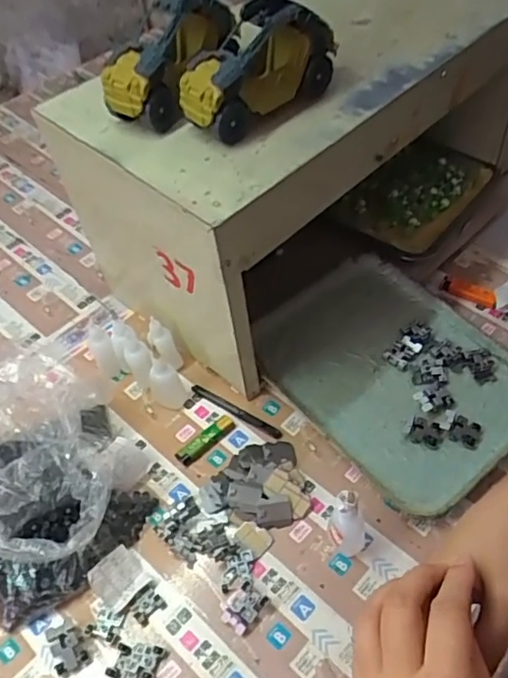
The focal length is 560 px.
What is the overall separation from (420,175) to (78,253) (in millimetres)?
538

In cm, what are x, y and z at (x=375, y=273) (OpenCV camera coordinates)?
(17.0, -8.9, 78.2)

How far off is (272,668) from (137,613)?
5.72 inches

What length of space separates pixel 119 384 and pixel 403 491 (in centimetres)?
37.8

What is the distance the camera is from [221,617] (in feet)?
1.75

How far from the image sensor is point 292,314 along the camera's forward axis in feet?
2.45

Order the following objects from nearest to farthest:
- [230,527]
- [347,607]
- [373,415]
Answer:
[347,607] < [230,527] < [373,415]

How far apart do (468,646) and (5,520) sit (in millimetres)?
490

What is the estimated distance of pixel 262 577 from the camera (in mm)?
559

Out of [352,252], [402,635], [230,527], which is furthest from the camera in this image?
[352,252]

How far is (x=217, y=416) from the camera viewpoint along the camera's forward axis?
693 millimetres

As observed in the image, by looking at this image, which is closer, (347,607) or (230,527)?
(347,607)

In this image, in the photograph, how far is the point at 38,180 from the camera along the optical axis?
1.02 metres

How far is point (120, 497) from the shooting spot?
617mm

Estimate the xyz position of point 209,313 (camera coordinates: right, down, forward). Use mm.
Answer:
(-52, -29, 671)

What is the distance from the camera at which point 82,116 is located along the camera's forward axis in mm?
614

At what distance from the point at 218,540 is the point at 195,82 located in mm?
446

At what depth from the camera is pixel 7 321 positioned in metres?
0.82

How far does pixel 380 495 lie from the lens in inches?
23.36

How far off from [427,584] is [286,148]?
409mm

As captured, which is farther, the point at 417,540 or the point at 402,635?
the point at 417,540

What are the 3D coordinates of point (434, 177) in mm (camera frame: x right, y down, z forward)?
(280, -247, 882)

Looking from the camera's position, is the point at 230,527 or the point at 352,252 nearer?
the point at 230,527
